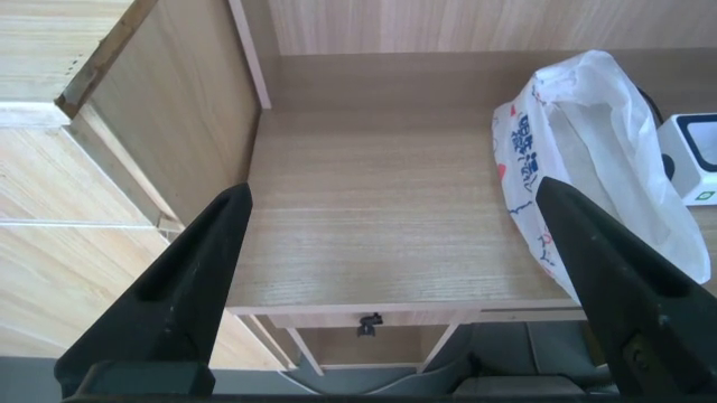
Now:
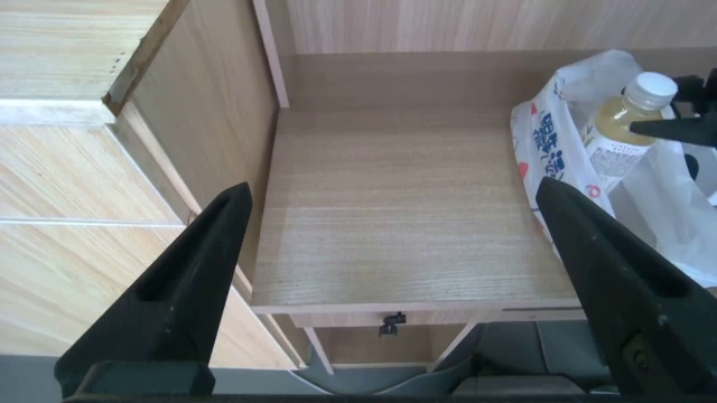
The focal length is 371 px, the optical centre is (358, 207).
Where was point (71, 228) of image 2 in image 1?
[42, 230]
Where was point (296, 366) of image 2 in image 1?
[285, 367]
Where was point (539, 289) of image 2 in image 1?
[513, 290]
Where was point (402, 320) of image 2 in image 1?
[379, 321]
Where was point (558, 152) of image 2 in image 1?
[533, 154]
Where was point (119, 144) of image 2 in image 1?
[78, 146]
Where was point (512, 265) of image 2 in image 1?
[488, 266]
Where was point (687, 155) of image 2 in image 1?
[664, 154]
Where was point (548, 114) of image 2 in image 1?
[525, 116]
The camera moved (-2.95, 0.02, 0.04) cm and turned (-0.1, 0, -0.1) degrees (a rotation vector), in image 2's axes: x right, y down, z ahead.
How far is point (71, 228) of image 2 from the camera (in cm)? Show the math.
Match in image 1: (42, 230)
Lens distortion: small
With the camera's turn undone = (42, 230) rotated by (0.1, 0, 0.1) degrees = (42, 229)
Shift in x = 42 - 71 = -29 px
Pixels from centre = 42 - 358 = -316 px
Depth = (focal length * move right - pixels from centre * move ahead) / shift = (371 * (-2.95) - (-316) * 0.04) / (-29) = (-1094.45 - (-12.64)) / (-29) = -1081.81 / (-29) = 37.3 cm
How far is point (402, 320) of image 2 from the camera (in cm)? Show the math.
Match in image 1: (379, 321)
Lens distortion: small
With the camera's turn undone = (379, 321) rotated by (0.1, 0, 0.1) degrees = (379, 320)
Shift in x = 379 - 402 = -23 px
Pixels from centre = 379 - 358 = 21 px
Depth = (focal length * move right - pixels from centre * move ahead) / shift = (371 * (-2.95) - 21 * 0.04) / (-23) = (-1094.45 - 0.84) / (-23) = -1095.29 / (-23) = 47.6 cm
